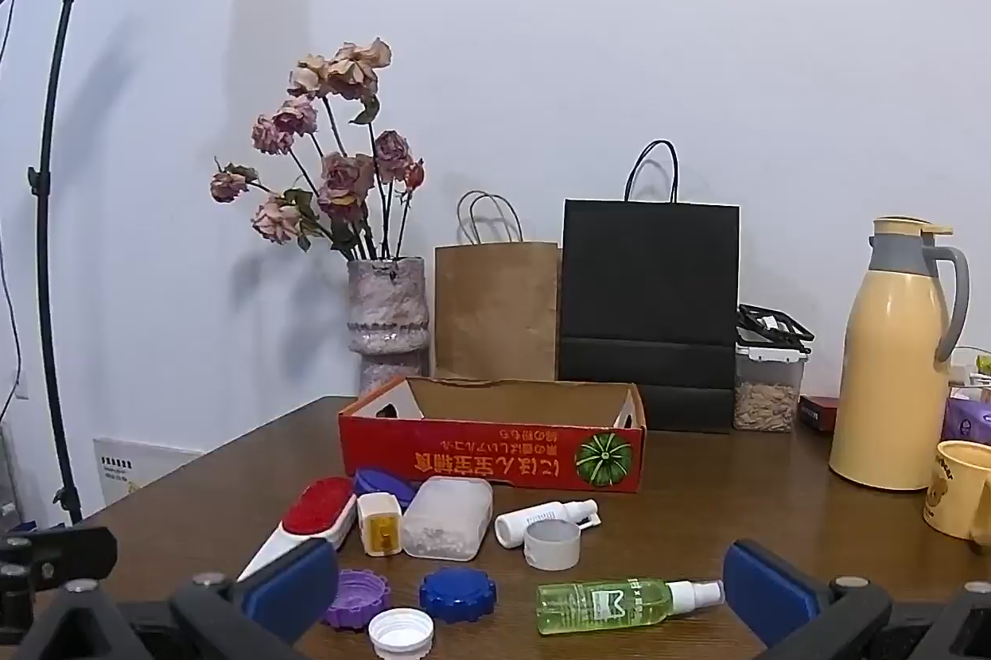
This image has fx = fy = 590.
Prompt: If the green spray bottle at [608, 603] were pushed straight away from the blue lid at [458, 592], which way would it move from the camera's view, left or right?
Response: Right.

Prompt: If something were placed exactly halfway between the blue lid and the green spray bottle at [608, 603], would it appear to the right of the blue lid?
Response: Yes.

